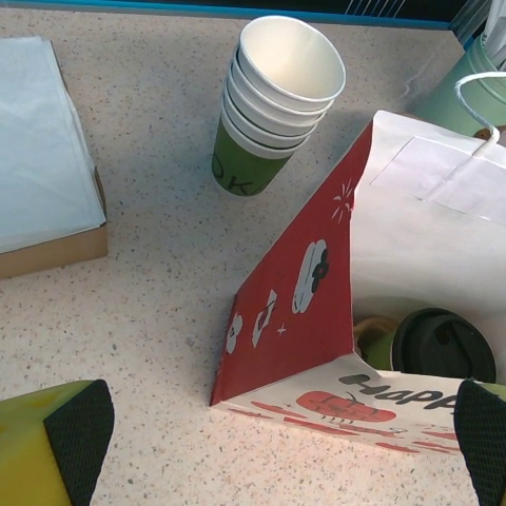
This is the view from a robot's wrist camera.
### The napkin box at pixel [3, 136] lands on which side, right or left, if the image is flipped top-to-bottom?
left

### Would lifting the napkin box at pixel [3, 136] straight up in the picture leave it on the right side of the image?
no

